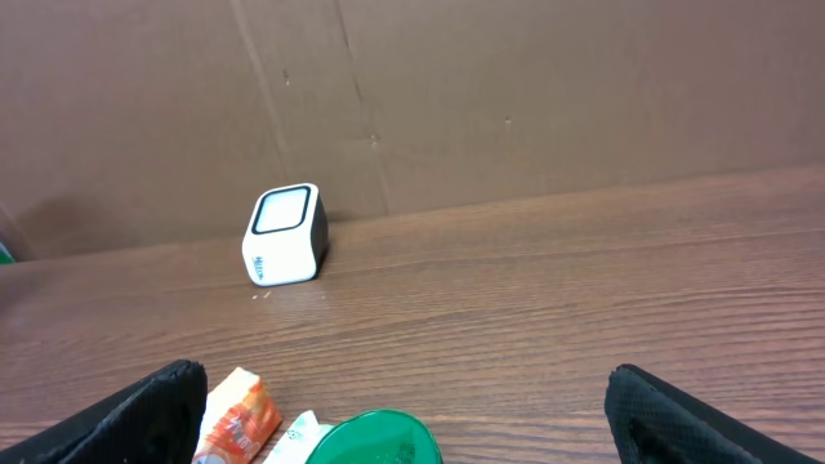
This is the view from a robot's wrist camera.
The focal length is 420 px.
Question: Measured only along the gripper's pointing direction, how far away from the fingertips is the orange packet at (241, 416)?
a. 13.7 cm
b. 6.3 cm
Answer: a

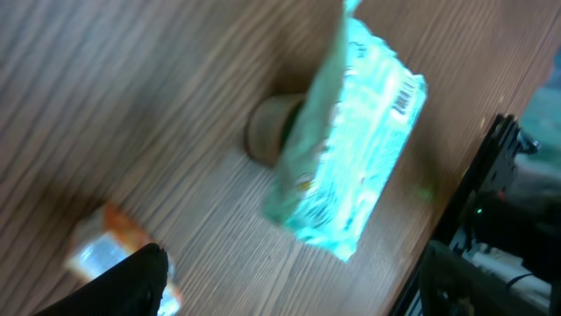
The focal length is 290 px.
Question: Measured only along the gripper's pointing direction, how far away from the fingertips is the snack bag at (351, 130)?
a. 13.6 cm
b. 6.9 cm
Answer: b

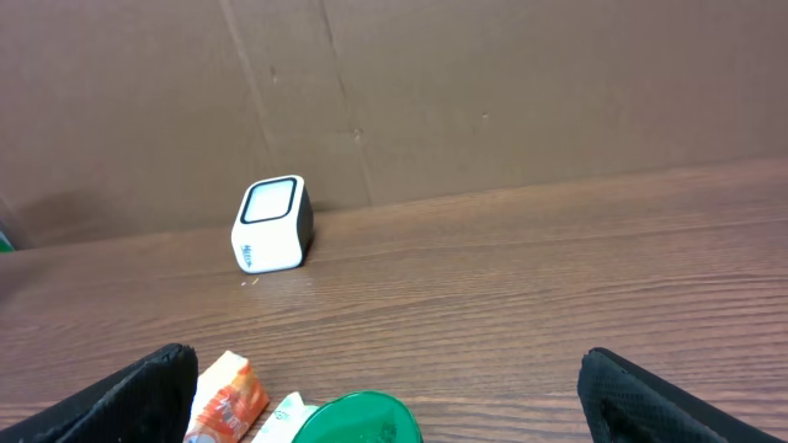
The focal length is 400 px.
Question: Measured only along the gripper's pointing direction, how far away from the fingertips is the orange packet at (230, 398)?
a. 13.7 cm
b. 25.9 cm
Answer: a

